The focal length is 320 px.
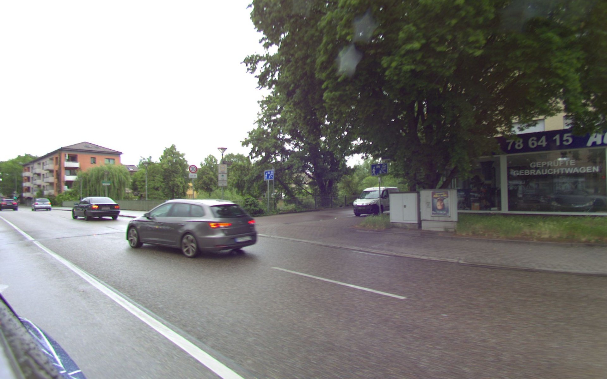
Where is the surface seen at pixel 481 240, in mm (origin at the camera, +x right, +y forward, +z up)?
(5610, 9662, -1552)

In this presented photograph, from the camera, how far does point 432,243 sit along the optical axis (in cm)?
966

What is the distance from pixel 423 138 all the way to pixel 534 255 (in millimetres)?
5255

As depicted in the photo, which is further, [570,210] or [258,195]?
[258,195]

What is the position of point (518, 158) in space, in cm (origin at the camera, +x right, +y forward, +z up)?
(1330, 1904, 174)

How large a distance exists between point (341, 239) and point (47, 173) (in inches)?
3395

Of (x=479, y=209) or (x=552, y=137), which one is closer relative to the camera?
(x=552, y=137)

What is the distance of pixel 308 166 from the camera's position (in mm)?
25591

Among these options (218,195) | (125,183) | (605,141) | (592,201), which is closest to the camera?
(605,141)

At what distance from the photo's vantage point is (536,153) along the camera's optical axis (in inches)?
649

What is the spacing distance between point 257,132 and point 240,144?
1.69 metres

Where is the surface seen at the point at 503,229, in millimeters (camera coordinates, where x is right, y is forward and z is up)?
(6473, 9953, -1272)

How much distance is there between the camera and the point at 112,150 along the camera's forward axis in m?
73.7

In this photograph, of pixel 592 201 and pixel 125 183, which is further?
pixel 125 183

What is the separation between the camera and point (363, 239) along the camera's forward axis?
34.5 feet

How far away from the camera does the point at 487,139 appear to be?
10401 millimetres

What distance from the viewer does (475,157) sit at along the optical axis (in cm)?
1055

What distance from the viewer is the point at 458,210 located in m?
10.9

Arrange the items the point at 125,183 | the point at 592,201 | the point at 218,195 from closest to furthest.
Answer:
the point at 592,201
the point at 125,183
the point at 218,195

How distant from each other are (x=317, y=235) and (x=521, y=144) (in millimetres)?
11641

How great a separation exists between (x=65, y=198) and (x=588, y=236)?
66.8 metres

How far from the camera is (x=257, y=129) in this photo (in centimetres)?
2633

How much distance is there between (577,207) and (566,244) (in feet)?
26.2
